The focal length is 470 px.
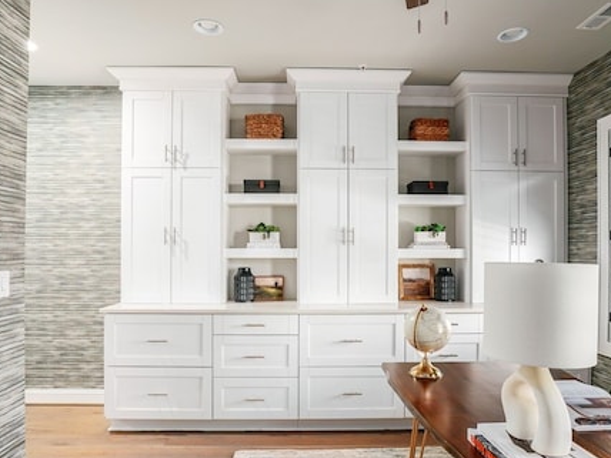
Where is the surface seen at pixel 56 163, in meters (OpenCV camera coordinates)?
(-2.03, -0.53, 3.93)

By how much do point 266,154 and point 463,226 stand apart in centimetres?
169

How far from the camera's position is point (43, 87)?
156 inches

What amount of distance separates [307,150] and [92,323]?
224 cm

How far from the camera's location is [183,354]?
327cm

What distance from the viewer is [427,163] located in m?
4.05

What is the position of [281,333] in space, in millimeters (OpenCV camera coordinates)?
(-163, 729, 3274)

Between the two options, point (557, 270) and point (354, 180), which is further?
point (354, 180)

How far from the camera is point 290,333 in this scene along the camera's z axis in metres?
3.27

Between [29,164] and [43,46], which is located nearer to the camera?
[43,46]

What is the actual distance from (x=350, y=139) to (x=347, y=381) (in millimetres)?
1780

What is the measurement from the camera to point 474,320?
132 inches

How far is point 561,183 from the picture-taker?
12.1 feet

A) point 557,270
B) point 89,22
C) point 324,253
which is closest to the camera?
point 557,270

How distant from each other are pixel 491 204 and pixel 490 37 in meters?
1.22

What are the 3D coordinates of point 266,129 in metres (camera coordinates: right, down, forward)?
(-0.30, -0.77, 3.71)

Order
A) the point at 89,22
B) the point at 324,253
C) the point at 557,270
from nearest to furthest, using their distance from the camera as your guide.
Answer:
the point at 557,270 → the point at 89,22 → the point at 324,253

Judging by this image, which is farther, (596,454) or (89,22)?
(89,22)

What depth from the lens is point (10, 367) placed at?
2.18 meters

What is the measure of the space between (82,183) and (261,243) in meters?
1.57

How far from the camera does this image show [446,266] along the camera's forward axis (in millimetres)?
4001

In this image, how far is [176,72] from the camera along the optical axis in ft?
11.7

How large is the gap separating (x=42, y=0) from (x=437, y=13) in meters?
2.18
